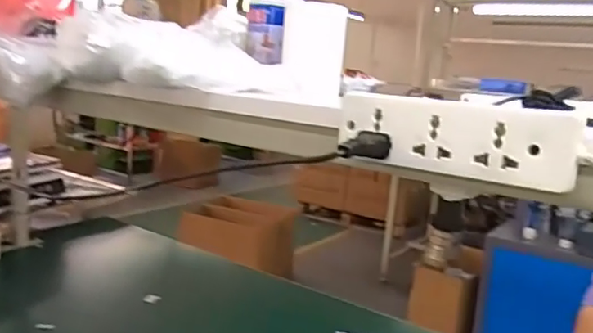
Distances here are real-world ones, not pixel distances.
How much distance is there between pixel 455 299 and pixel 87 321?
63.98 inches

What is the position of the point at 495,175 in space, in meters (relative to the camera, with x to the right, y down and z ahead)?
(0.134, 0.006, 0.369)

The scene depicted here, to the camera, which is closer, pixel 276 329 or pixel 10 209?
pixel 10 209

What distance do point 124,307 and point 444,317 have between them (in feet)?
4.879

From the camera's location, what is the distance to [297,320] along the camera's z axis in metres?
1.840

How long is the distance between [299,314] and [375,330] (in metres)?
0.257

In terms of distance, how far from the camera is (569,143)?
344 millimetres

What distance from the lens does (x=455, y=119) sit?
0.381m

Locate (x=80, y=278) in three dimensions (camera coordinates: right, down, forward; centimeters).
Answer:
(-62.4, 32.4, 154.6)

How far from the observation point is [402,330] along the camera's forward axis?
1729 millimetres

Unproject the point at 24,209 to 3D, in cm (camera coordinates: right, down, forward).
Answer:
(-71.4, 11.1, 139.9)

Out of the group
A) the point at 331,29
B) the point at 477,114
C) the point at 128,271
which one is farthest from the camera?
the point at 128,271

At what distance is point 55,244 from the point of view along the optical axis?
150.2cm

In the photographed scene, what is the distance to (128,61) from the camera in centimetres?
59.4

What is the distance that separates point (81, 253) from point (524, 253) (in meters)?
1.851

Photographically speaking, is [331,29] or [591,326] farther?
[591,326]

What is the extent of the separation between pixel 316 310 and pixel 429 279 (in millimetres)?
932

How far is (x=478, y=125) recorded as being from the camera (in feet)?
1.219

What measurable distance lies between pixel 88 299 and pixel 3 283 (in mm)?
261

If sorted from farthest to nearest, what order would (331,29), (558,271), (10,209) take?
(558,271), (10,209), (331,29)

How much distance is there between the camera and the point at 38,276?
1.449 meters

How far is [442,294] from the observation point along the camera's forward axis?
99.06 inches
